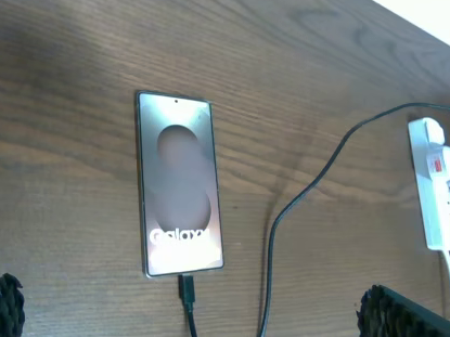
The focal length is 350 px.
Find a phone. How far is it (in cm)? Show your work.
Location: (178, 169)
Endpoints: (172, 95), (184, 272)
Size in pixels = sqrt((184 - 172)^2 + (272 - 95)^2) = 177 px
Real size: about 16.2 cm
Distance = focal length * real size / size in pixels = 350 * 16.2 / 177 = 32.0 cm
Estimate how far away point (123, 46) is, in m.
0.324
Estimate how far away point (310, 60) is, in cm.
46.7
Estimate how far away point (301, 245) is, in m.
0.393
